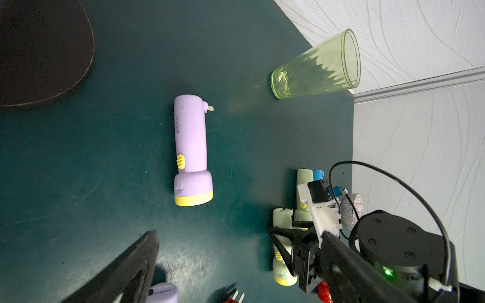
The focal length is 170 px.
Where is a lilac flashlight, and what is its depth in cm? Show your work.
Position in the image: (192, 182)
Opposite edges: (193, 95), (193, 205)
Size in pixels = 205 - 95 = 110 px
True size ≈ 12.0 cm
Depth = focal length · true size / size in pixels = 170 · 12.0 / 110 = 18.5 cm
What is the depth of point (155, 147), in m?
0.203
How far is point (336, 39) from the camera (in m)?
0.250
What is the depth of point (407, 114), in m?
0.624
